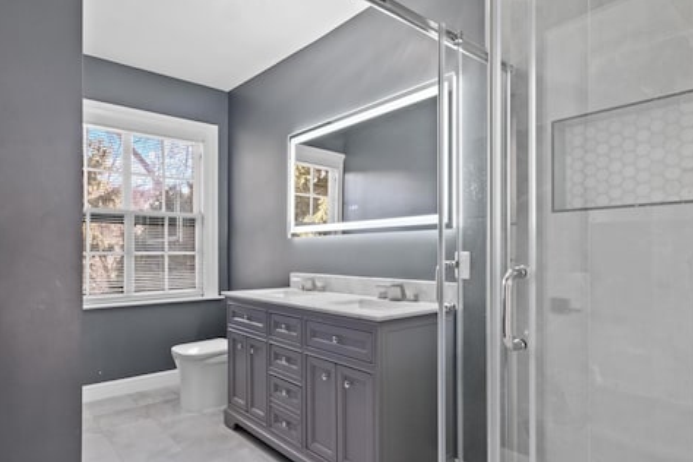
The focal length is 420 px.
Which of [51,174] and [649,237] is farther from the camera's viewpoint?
[51,174]

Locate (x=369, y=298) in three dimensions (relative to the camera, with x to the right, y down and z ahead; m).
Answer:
(0.13, 0.41, 2.51)

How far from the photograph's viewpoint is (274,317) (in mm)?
2392

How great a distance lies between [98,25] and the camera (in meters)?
2.94

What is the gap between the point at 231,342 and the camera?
2754 millimetres

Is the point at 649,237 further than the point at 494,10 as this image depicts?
No

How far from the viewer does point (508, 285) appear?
119 cm

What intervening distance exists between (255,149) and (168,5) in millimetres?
1338

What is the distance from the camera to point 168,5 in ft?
8.91

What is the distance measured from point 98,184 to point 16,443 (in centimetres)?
261

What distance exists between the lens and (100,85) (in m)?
3.42

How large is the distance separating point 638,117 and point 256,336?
2.13 m

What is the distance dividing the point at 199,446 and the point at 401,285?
1569 mm

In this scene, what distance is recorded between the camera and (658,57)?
3.29 feet

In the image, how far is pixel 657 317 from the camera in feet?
3.22

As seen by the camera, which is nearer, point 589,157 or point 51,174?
point 589,157

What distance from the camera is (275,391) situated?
7.76ft

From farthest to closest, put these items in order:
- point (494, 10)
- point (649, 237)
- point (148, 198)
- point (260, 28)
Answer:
1. point (148, 198)
2. point (260, 28)
3. point (494, 10)
4. point (649, 237)

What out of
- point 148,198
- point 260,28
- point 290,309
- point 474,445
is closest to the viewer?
point 474,445

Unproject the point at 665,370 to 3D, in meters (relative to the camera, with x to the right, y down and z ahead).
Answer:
(0.71, 0.32, 0.97)

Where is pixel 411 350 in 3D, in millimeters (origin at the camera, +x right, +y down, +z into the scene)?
(294, 552, 1927)

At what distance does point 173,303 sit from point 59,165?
2459mm

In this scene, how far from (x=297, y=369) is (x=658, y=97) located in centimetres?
187
